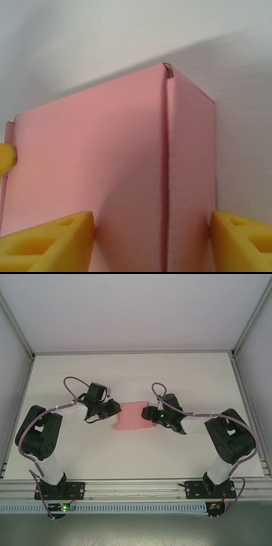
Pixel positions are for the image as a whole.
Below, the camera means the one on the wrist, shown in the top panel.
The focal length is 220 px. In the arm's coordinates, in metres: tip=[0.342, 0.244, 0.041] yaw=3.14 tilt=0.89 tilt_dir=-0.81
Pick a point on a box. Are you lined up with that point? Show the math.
Box: at (111, 165)
Spot straight below the gripper: (154, 219)
Offset right in the image: about -0.012 m
Offset up in the image: about 0.023 m
Image right, in the arm's axes = (cos(yaw), sin(yaw)) = (cos(3.14), sin(3.14)) = (-1.000, 0.002)
Image up, in the arm's axes = (-sin(yaw), cos(yaw)) = (-0.002, -1.000)
Move = offset right * image right + offset up * image up = -0.012 * (-1.000, 0.002) + 0.023 * (-0.002, -1.000) = (0.012, -0.023) m
Goal = tip + move = (0.342, 0.244) + (0.012, -0.023) = (0.354, 0.221) m
Distance to move = sqrt(0.012^2 + (-0.023)^2) = 0.026 m
Lined up (within 0.02 m)? 0.026 >= 0.02, so no
